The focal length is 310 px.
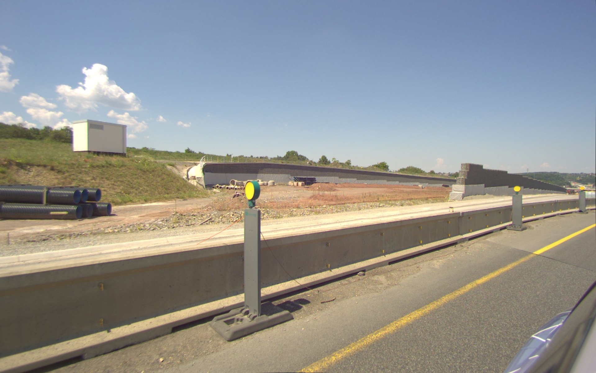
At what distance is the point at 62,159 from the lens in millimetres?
23597

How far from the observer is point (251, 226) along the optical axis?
11.1 metres

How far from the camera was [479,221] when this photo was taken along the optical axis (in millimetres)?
9093

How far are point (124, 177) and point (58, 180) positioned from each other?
476cm

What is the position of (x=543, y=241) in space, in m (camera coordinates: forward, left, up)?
(8.12, -6.58, -1.48)

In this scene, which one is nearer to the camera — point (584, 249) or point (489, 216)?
point (584, 249)

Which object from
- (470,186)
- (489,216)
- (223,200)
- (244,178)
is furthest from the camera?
(244,178)

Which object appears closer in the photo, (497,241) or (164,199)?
(497,241)

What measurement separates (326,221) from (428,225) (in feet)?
20.4

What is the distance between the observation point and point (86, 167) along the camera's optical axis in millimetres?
23972

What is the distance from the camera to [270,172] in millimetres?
72143

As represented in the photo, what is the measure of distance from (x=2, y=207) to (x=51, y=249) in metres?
10.4

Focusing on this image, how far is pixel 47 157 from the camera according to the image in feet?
75.6

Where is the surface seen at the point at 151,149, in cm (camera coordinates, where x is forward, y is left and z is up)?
(6269, 2903, 664)

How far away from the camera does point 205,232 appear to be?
932 cm

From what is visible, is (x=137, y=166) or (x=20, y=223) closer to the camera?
(x=20, y=223)

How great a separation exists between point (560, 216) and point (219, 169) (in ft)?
168

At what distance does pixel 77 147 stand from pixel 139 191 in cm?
1014

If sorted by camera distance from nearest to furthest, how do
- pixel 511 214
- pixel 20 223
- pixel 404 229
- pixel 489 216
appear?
pixel 404 229 → pixel 489 216 → pixel 511 214 → pixel 20 223

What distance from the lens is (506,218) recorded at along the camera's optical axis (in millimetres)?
11110

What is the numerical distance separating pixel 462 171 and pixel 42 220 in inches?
1817

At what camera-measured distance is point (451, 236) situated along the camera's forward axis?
7718mm

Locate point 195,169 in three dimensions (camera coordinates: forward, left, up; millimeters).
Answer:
(44117, 14163, 1799)
